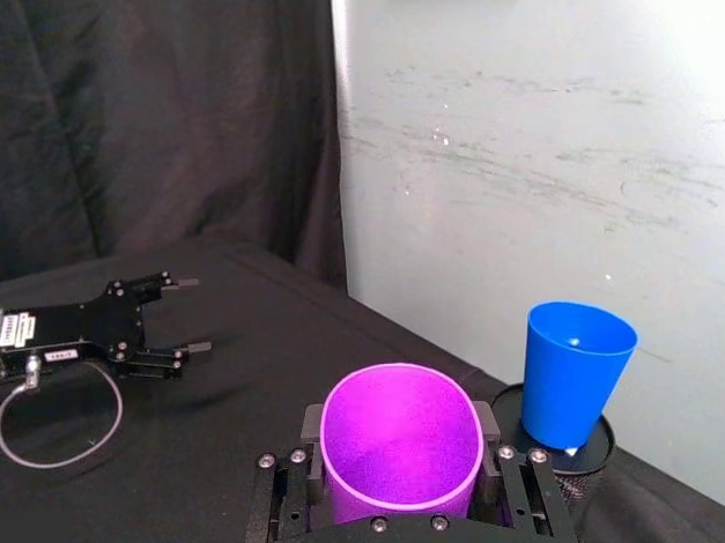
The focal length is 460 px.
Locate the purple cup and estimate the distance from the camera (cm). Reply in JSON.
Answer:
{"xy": [399, 445], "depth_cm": 17.0}

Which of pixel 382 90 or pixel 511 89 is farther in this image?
pixel 382 90

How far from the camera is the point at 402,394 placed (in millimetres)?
165

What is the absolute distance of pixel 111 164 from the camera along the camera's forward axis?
29.86 inches

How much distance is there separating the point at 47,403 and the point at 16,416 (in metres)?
0.03

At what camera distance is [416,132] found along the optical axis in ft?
2.77

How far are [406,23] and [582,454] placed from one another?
0.75m

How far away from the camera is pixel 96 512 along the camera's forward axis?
35.0 centimetres

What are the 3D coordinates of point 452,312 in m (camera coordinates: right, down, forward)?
(0.180, 0.082, 0.907)

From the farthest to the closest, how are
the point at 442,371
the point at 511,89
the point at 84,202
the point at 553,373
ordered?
the point at 84,202
the point at 511,89
the point at 442,371
the point at 553,373

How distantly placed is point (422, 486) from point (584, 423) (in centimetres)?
16.1

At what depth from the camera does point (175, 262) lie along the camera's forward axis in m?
0.76

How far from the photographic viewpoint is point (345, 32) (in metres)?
0.90

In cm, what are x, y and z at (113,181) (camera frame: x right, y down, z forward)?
(-42.2, -15.2, 77.0)

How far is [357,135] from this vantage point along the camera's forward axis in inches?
38.22

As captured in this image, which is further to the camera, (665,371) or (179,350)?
(665,371)

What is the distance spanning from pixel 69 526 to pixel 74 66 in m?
0.65

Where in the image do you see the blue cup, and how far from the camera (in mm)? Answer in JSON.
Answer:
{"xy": [574, 373], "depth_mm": 262}

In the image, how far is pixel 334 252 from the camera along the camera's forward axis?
1.01 m
